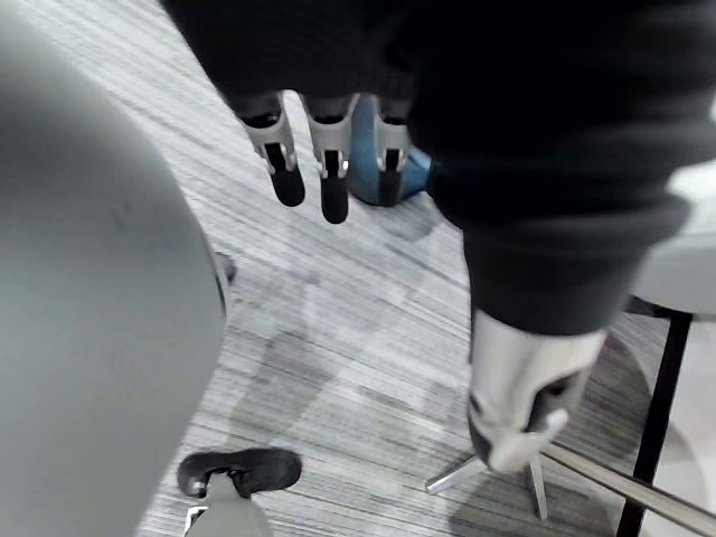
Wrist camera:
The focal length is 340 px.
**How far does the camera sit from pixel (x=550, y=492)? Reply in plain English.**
Pixel (x=550, y=492) lies at roughly 0.767 meters from the camera.

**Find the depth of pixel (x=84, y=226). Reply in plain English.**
The scene depth at pixel (x=84, y=226) is 0.140 meters.

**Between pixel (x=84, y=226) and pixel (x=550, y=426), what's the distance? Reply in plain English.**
The Euclidean distance from pixel (x=84, y=226) to pixel (x=550, y=426) measures 0.179 meters.

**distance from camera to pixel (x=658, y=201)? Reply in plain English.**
Pixel (x=658, y=201) lies at roughly 0.047 meters from the camera.

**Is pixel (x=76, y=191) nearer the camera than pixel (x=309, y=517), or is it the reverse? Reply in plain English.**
Of the two, pixel (x=76, y=191) and pixel (x=309, y=517), the one nearest the camera is pixel (x=76, y=191).

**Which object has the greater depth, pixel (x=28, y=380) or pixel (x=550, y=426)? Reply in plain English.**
Of pixel (x=28, y=380) and pixel (x=550, y=426), the more distant from the viewpoint is pixel (x=28, y=380).

